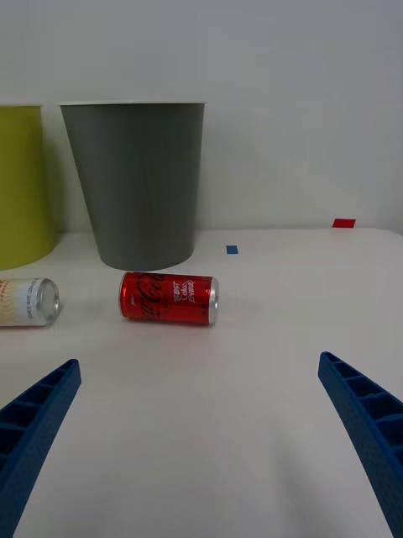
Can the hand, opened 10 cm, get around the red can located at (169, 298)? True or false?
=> True
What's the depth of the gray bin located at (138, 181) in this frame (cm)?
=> 43.2
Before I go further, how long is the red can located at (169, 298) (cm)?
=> 10.5
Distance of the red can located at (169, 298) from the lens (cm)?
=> 35.1
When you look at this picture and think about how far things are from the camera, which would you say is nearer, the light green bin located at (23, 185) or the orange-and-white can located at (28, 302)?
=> orange-and-white can
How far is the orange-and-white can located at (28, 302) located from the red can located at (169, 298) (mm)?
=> 148
